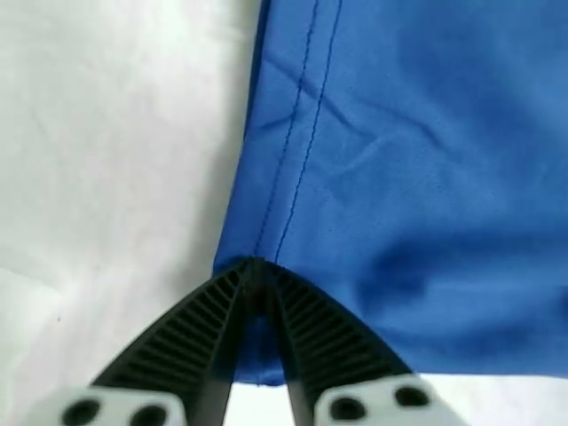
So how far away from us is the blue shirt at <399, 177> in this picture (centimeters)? 13.4 cm
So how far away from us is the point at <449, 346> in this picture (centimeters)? 14.1 cm
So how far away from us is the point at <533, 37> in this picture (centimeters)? 12.7 cm
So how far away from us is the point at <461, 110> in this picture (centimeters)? 13.2 cm
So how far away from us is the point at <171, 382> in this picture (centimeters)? 8.1 cm
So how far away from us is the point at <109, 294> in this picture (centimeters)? 14.0 cm
